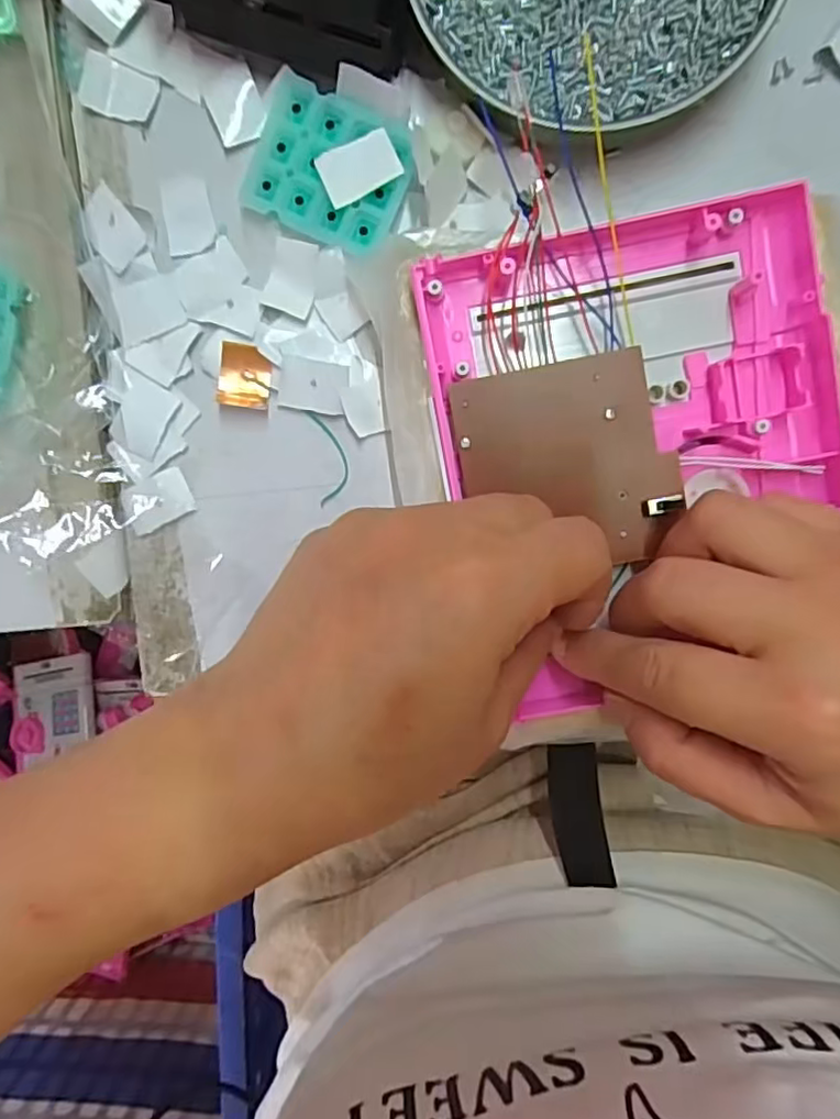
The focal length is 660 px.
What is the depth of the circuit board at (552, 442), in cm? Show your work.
Opposite edges: (457, 460), (679, 460)
Actual size ~ 7.7 cm
Size in the image = 679 - 457 = 222 px
Distance = focal length * actual size / size in the image = 660 * 7.7 / 222 = 22.9 cm
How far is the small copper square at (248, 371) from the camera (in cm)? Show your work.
Opposite edges: (245, 343), (245, 409)
Actual size ~ 2.7 cm
Size in the image = 409 - 343 = 66 px
Distance = focal length * actual size / size in the image = 660 * 2.7 / 66 = 27.0 cm
